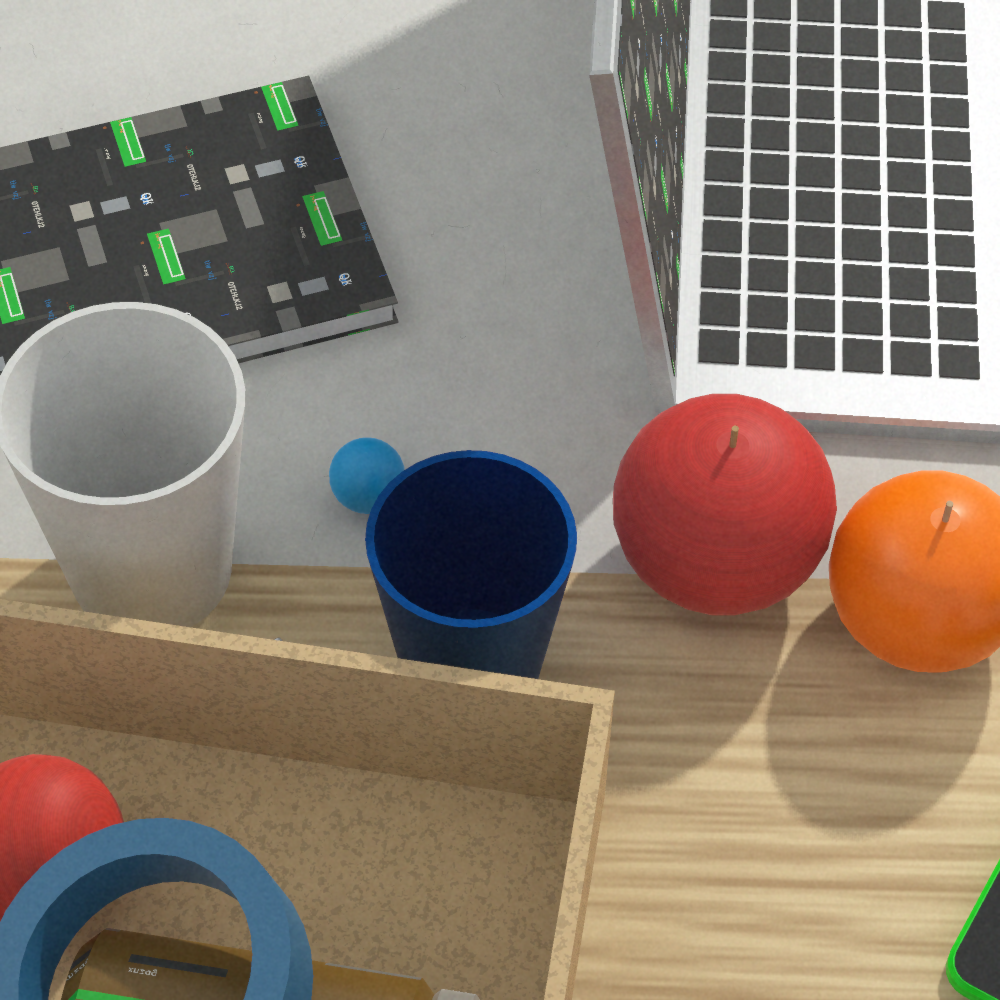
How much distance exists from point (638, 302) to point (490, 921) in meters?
0.234

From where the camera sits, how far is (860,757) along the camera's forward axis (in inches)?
36.66

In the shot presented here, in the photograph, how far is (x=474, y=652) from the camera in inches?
34.52

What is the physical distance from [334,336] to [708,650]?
205mm

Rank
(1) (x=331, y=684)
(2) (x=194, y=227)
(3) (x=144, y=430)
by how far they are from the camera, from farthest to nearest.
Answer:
1. (2) (x=194, y=227)
2. (3) (x=144, y=430)
3. (1) (x=331, y=684)

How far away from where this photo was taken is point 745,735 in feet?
3.070

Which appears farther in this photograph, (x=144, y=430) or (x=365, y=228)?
(x=365, y=228)

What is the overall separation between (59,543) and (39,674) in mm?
47

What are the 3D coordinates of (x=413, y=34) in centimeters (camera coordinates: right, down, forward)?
(-3.8, -20.5, 113.2)

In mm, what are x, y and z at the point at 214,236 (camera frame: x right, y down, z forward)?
(-116, -107, 1049)

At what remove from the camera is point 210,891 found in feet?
2.938

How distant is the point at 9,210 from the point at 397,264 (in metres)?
0.161

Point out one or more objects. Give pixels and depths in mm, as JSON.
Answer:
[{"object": "ball", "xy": [363, 472], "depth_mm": 968}]

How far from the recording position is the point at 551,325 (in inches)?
41.04

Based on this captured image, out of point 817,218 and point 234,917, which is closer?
point 234,917

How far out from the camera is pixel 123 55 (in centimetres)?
112.4

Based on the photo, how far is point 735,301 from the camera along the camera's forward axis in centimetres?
103.4

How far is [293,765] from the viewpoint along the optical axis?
0.924 meters
